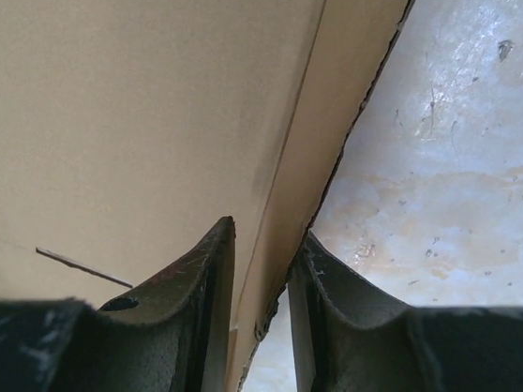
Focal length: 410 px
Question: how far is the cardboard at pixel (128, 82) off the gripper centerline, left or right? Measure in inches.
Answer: 2.1 to the left

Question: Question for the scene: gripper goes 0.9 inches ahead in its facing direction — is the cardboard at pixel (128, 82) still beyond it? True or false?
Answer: true

